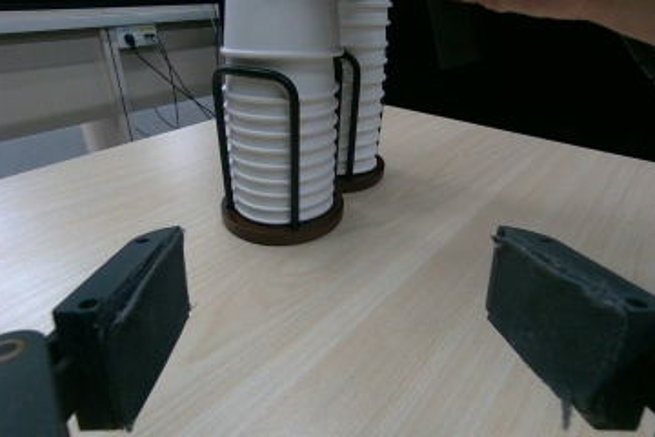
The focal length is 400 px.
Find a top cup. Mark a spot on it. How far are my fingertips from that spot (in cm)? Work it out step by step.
Where the fingertips would meet: at (341, 240), depth ≈ 11.2 cm
Top cup: at (284, 30), depth ≈ 24.1 cm
Forward = object depth - fingertip depth = 24.1 - 11.2 = 12.9 cm
Right of the fingertips ≈ -2.2 cm
Down from the fingertips ≈ -12.1 cm
Total distance = √(forward² + right² + down²) = √(12.9² + (-2.2)² + (-12.1)²) = 17.8 cm
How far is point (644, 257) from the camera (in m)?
0.290
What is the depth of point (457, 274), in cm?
27.5
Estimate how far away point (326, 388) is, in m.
0.198
